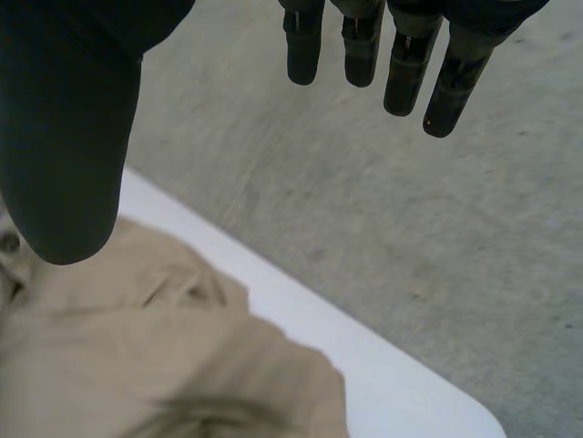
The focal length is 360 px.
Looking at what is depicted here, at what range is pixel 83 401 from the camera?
0.926 feet

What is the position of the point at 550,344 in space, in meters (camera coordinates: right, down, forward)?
(0.462, 0.226, 0.626)

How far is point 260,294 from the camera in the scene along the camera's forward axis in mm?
626

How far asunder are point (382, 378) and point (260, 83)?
1.904 feet

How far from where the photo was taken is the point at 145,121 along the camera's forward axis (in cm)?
80.6

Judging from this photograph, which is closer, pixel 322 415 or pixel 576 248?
pixel 322 415

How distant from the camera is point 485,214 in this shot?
0.626m

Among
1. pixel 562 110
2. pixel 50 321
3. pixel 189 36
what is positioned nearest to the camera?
pixel 50 321

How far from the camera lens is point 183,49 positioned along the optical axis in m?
0.752

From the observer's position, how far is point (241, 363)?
0.365 metres

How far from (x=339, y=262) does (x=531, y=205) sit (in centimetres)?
34.9

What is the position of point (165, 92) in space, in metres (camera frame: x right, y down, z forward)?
(-0.268, -0.269, 0.780)

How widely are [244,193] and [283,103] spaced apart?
7.88 inches

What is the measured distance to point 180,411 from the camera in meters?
0.311

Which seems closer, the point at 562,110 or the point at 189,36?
the point at 562,110

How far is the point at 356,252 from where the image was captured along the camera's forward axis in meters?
0.705

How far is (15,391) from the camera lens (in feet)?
0.923

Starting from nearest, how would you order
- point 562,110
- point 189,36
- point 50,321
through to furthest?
point 50,321
point 562,110
point 189,36

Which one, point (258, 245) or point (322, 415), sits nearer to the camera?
point (322, 415)

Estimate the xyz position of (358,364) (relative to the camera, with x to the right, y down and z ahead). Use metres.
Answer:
(0.113, 0.239, 0.576)

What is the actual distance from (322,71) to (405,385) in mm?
573

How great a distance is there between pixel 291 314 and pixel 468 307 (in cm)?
33.1

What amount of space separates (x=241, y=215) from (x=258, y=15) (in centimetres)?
39.7
